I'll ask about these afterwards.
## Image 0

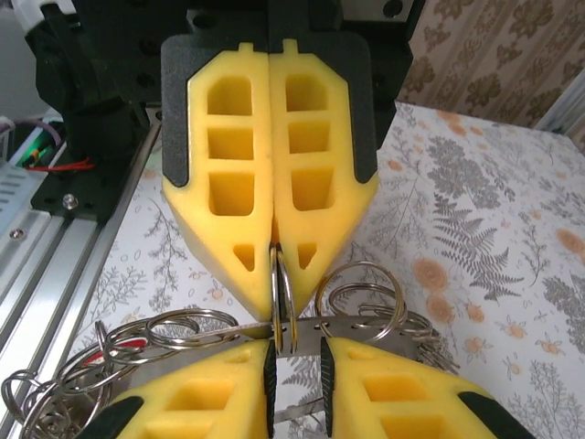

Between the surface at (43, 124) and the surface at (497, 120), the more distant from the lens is the surface at (497, 120).
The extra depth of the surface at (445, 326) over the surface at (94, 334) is 6.9cm.
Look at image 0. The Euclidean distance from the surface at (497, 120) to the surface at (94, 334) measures 80.4cm.
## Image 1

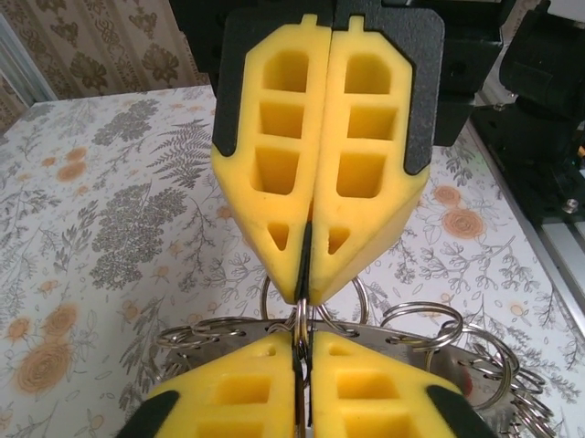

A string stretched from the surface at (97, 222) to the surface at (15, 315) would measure 12.2cm.
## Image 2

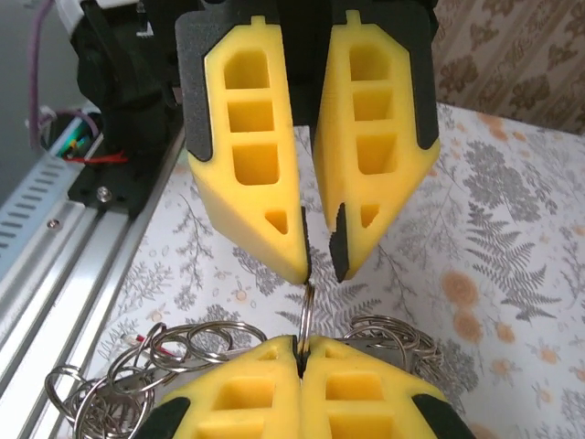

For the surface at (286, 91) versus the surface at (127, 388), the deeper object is the surface at (127, 388).
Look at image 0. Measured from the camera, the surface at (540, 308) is 38.3cm away.
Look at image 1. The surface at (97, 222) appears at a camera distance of 41.1cm.
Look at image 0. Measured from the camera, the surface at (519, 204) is 49.9cm away.
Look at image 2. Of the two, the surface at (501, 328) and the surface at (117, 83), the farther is the surface at (501, 328).
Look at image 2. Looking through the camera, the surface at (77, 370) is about 25.6cm away.
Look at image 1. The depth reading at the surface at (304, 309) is 8.1cm.
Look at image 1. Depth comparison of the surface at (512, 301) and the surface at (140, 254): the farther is the surface at (140, 254).
